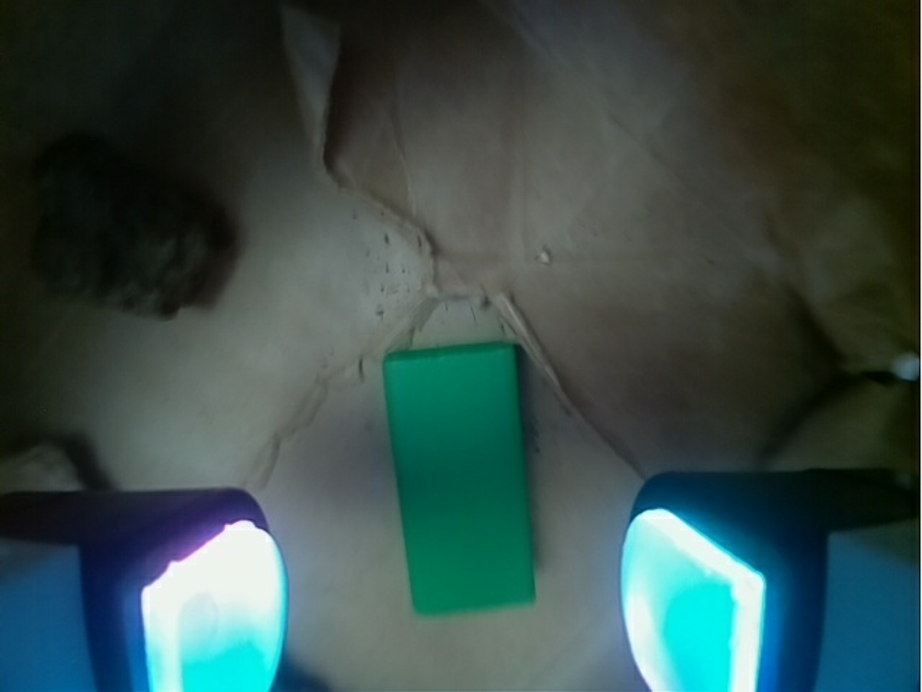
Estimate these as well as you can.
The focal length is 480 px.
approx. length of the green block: 2.4 inches
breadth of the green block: 1.1 inches
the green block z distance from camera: 4.1 inches
